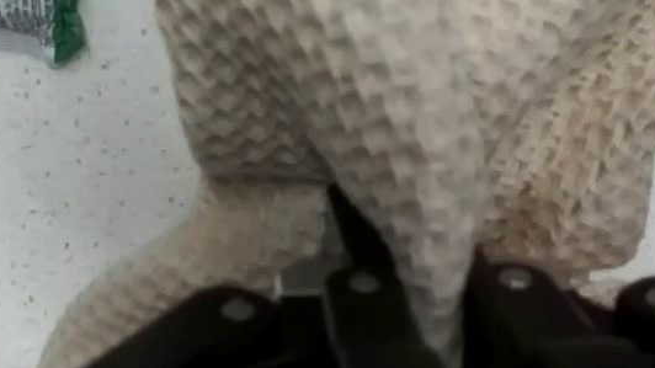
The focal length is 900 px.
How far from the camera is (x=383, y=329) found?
4.61 inches

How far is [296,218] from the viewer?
15.9 centimetres

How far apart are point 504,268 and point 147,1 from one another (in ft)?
0.732

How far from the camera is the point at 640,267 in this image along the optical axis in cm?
34.5

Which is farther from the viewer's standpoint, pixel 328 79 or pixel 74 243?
pixel 74 243

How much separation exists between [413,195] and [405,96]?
0.047 feet

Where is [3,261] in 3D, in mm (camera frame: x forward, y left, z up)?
(375, 139, -33)

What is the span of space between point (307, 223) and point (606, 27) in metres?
0.060

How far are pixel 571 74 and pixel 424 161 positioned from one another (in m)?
0.044

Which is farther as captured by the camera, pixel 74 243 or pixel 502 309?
pixel 74 243

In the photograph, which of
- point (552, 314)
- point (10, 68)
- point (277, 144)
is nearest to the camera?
point (552, 314)

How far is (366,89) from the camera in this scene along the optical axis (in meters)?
0.132

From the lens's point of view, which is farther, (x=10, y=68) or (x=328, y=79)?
(x=10, y=68)

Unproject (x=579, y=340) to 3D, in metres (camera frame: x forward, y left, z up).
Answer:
(0.112, -0.030, -0.019)

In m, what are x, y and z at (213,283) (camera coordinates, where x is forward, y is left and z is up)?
(0.153, 0.020, -0.017)

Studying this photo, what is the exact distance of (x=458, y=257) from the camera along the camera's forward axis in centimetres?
13.5

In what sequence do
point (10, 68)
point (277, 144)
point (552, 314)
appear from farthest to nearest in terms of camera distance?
point (10, 68) → point (277, 144) → point (552, 314)

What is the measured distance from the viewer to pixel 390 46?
0.131 metres

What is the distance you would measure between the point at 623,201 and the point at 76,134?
237 millimetres

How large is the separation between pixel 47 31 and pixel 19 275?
0.382ft

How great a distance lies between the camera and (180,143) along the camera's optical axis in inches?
13.58

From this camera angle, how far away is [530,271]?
13.6cm

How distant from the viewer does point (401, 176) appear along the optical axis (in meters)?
0.133
